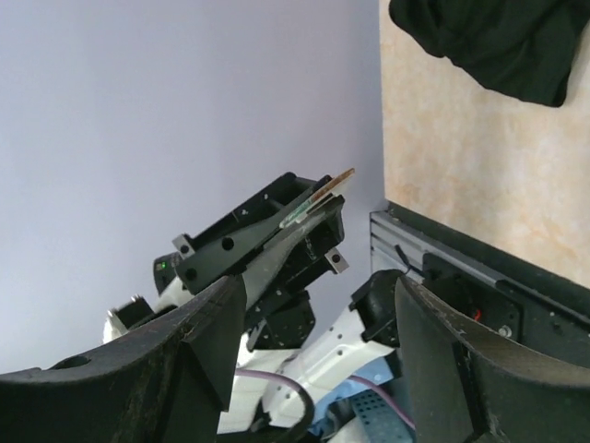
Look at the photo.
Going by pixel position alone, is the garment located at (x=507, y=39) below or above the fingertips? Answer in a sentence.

In the picture, the garment located at (x=507, y=39) is above the fingertips.

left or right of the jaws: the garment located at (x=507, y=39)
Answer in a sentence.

The side of the gripper that the garment located at (x=507, y=39) is on is the right.

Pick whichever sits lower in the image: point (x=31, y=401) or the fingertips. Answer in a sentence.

Point (x=31, y=401) is lower in the image.

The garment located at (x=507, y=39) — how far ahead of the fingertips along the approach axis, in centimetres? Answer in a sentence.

The along-axis distance from the fingertips to the garment located at (x=507, y=39) works out to 28.7 cm.

